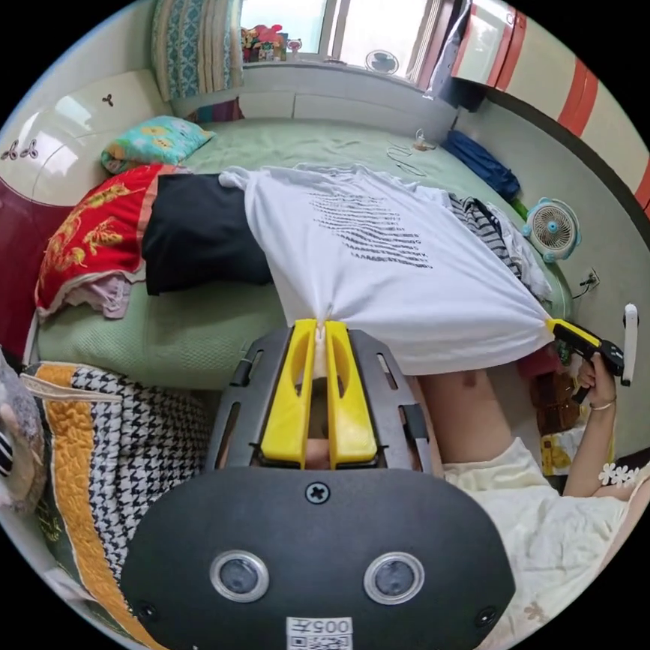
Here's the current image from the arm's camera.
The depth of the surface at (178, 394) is 0.493 m.
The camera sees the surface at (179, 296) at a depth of 0.382 m.
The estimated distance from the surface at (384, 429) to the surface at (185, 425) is 0.634 m.
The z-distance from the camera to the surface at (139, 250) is 0.399 m.
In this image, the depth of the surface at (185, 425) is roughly 0.478 m.
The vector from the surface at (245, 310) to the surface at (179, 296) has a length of 0.154 m.
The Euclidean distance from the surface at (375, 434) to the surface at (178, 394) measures 0.630 m.
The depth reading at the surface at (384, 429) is 0.068 m.
